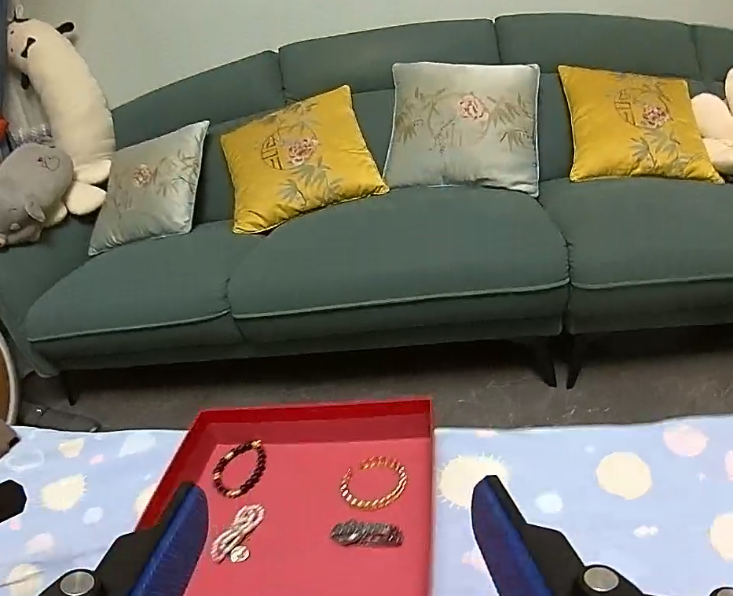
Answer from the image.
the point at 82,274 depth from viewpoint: 123.7 centimeters.
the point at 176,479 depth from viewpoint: 40.1 centimeters.
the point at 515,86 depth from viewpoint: 117.3 centimeters.
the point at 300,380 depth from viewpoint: 127.0 centimeters.
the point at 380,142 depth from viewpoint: 132.9 centimeters.
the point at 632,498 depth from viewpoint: 33.1 centimeters.
